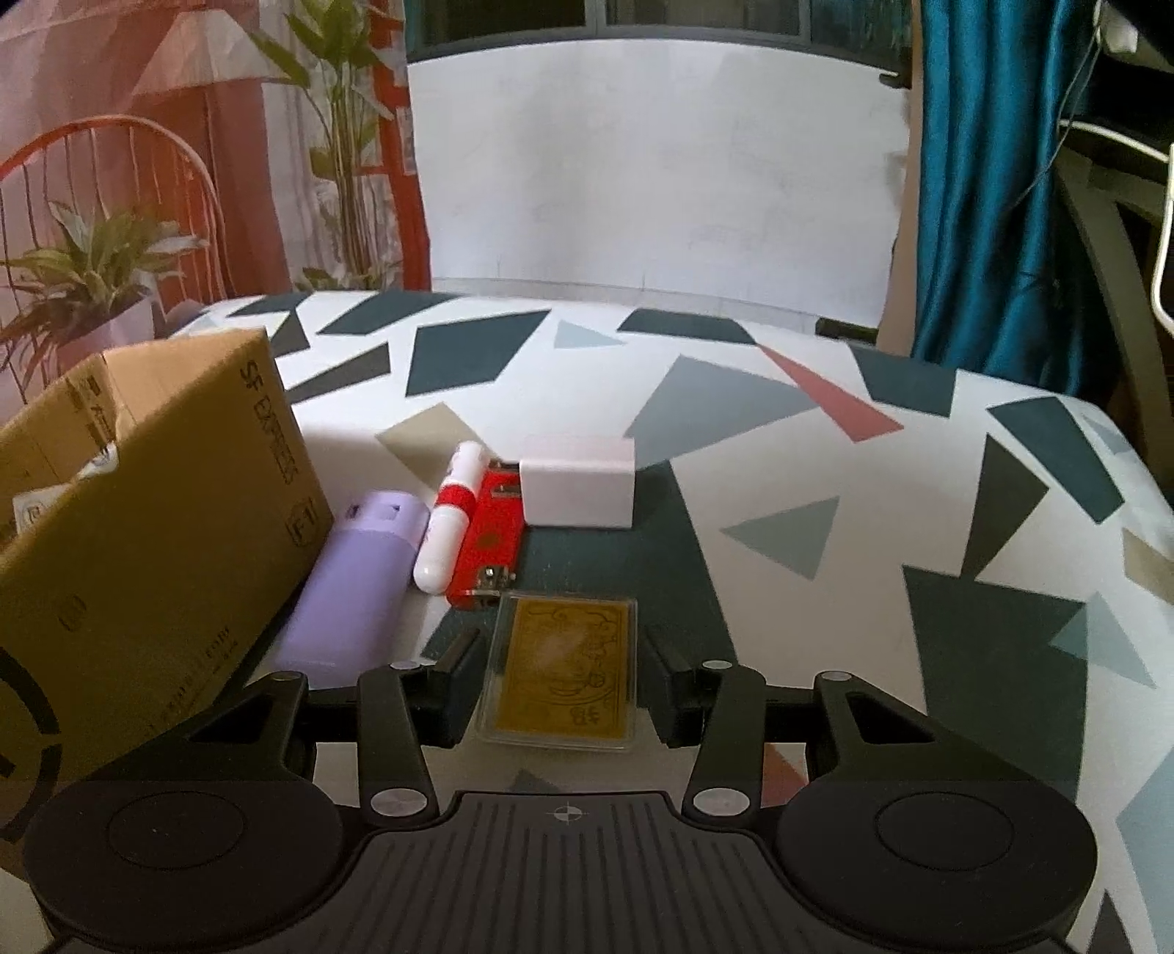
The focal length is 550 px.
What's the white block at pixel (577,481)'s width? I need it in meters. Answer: 0.046 meters
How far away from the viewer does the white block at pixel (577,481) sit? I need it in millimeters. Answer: 223 millimeters
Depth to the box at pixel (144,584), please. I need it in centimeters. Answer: 13.3 centimeters
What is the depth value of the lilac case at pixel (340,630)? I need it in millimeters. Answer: 176 millimeters
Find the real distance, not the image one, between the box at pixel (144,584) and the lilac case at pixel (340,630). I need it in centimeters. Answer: 7.0 centimeters
